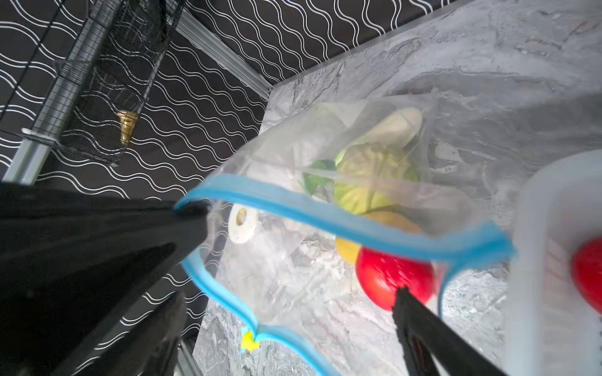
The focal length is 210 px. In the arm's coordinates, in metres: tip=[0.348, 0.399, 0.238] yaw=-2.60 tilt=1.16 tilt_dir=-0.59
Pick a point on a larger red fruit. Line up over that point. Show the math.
Larger red fruit: pixel (383, 272)
Spot straight below the gripper: (388, 303)
Offset right in the picture ≈ 0.005 m, after correcting for the viewing angle (in raw pixels, the point is left of the landing spot)
Offset up in the picture ≈ 0.020 m
Picture right, in the arm's axes = (cos(yaw), sin(yaw)) = (cos(-2.60), sin(-2.60)) = (-0.857, -0.516)
Picture up, in the arm's axes = (-sin(yaw), cos(yaw)) = (0.516, -0.857)
Move = offset right * picture right + offset up * picture up = 0.005 * (-0.857, -0.516) + 0.020 * (0.516, -0.857) = (0.006, -0.020) m
Goal = tip + move = (0.348, 0.399) + (0.006, -0.020) = (0.354, 0.379) m
Distance to move = sqrt(0.006^2 + (-0.020)^2) = 0.021 m
Lined up before moving (within 0.02 m)? 0.021 >= 0.02, so no
